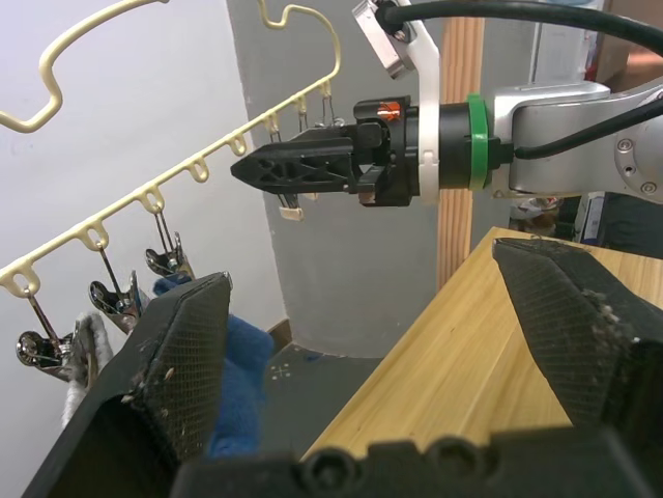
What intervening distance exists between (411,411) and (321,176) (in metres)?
0.228

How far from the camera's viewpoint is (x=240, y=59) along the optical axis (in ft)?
3.083

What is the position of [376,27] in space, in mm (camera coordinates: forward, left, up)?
(183, -19, 100)

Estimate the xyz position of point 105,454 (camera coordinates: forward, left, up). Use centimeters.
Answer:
(5.9, 3.4, -3.1)

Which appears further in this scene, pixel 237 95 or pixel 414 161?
pixel 237 95

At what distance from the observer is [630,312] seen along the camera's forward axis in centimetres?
6.4

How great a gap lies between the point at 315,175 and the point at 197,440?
15.5cm

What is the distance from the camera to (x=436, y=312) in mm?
454

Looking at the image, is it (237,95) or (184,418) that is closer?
(184,418)

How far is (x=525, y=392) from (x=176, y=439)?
0.346m

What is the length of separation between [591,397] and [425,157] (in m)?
0.148

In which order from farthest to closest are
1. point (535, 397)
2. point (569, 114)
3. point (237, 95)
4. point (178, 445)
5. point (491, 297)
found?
point (237, 95), point (491, 297), point (535, 397), point (569, 114), point (178, 445)

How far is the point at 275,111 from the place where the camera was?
318 millimetres

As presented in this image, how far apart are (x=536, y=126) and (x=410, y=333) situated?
283 millimetres

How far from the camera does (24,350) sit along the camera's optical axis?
0.198 m

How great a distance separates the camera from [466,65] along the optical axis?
439 mm

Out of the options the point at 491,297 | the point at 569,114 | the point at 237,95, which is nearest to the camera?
the point at 569,114

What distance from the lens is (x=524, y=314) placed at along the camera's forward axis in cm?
9.3

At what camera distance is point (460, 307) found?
0.458 m

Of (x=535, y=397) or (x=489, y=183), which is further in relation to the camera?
(x=535, y=397)

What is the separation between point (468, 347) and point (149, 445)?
380 mm

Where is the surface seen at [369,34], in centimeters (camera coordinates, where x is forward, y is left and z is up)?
(19.0, -1.7, 10.0)

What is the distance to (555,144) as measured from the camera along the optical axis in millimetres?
179
